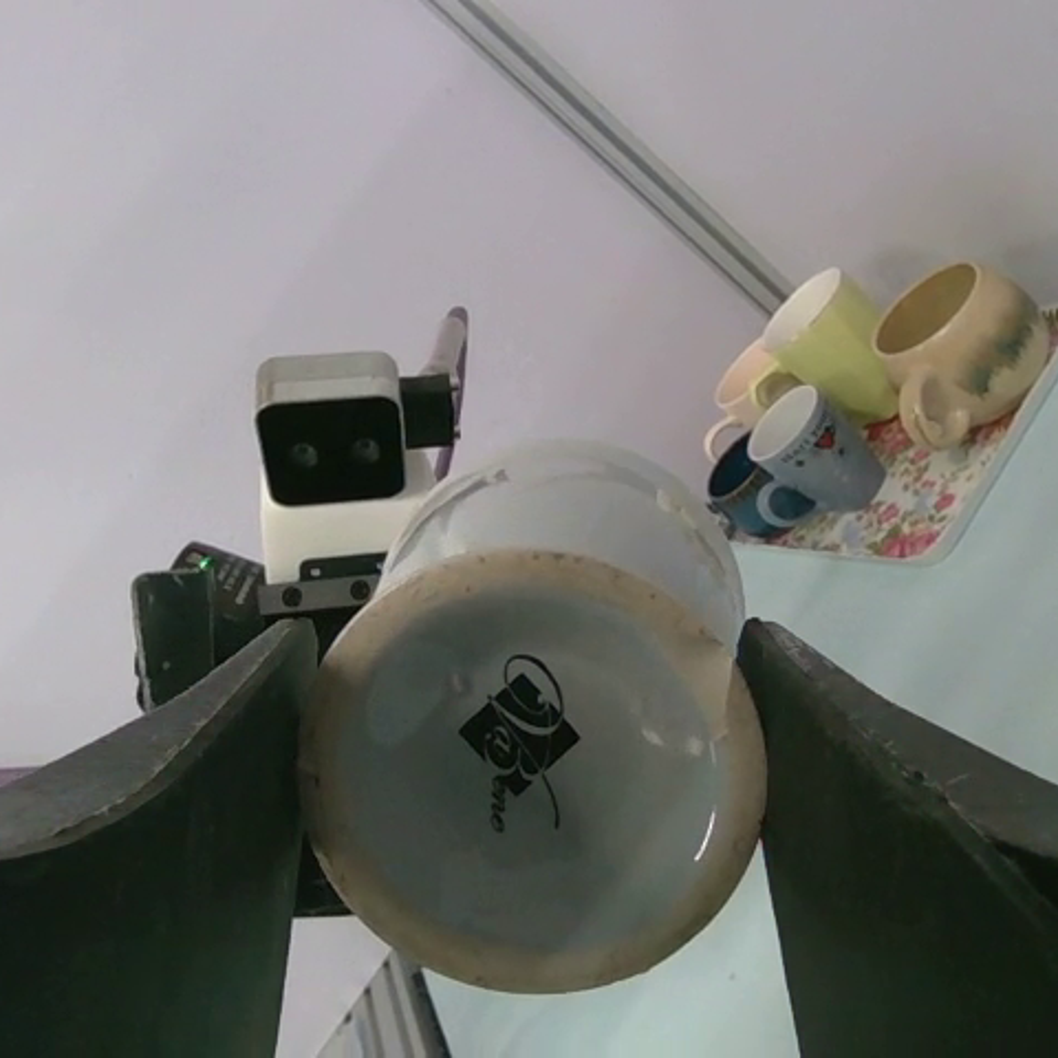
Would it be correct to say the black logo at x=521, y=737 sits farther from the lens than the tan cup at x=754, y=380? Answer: no
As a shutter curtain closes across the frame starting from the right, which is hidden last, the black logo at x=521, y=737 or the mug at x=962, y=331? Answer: the black logo
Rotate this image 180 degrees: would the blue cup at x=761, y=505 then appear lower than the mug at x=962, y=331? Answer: no
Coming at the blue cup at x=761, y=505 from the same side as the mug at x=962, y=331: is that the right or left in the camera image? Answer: right
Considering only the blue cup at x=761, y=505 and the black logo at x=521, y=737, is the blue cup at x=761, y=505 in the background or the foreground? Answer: the background
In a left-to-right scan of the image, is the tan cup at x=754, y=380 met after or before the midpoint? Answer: after
